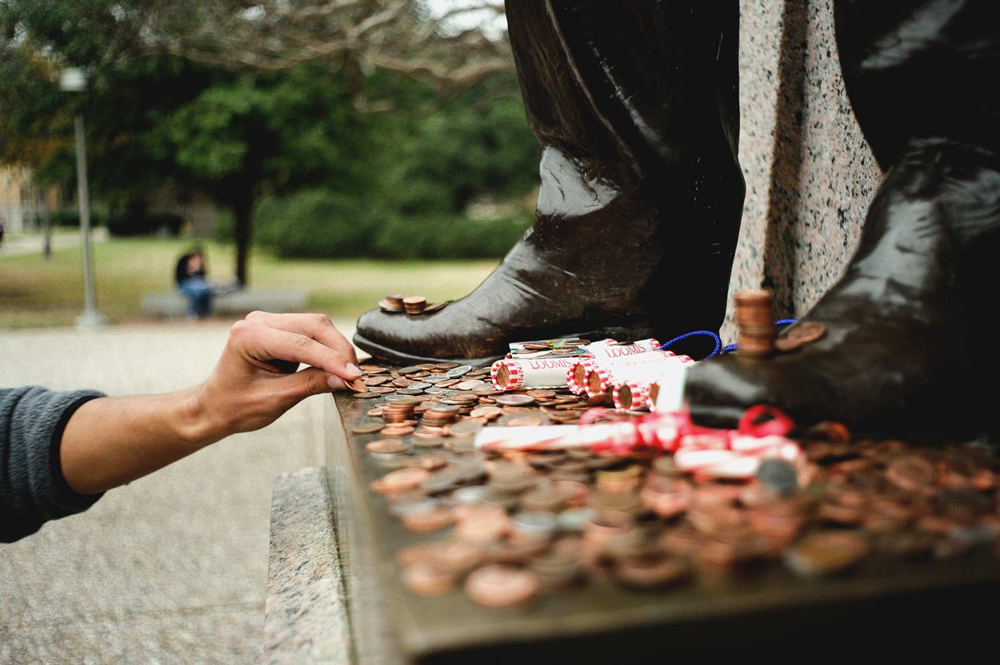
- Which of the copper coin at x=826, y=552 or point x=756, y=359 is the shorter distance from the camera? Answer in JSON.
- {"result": "copper coin at x=826, y=552"}
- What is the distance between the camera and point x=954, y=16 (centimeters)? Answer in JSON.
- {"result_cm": 34.5}
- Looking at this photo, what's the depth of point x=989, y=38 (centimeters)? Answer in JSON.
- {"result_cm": 34.3}
